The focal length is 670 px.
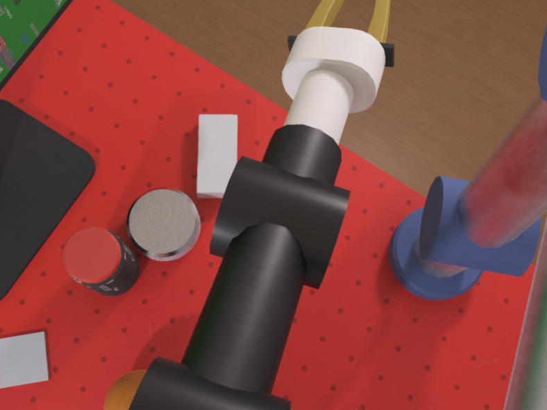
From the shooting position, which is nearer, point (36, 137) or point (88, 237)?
point (88, 237)

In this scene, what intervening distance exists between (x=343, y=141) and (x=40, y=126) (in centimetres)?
111.8

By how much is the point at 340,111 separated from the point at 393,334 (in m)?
0.36

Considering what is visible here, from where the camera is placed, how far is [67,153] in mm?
826

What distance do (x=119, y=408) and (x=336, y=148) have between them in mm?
382

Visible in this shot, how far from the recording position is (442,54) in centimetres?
191.1

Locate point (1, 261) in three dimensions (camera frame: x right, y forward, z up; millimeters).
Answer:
(-322, 792, -67)

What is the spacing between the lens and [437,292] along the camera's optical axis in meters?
0.77

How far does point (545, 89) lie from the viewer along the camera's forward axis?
0.41m

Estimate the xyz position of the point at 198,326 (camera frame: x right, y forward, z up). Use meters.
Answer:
(-0.046, 0.408, -0.074)

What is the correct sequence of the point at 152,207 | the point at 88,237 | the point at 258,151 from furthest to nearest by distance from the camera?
the point at 258,151 → the point at 152,207 → the point at 88,237

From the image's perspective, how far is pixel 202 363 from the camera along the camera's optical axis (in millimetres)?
382

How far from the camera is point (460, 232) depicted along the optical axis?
61.5 centimetres

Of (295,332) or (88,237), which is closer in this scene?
(88,237)

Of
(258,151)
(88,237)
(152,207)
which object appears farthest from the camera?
(258,151)

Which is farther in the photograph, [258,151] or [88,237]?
[258,151]

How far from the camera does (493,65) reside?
1.91 meters

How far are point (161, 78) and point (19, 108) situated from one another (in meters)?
0.18

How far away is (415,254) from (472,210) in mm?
200

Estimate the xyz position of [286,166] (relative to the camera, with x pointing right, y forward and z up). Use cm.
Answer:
(0.9, 47.6, 2.8)

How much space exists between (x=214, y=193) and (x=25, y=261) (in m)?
0.24

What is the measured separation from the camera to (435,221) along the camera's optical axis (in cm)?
63.1

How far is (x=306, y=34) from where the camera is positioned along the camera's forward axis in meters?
0.56
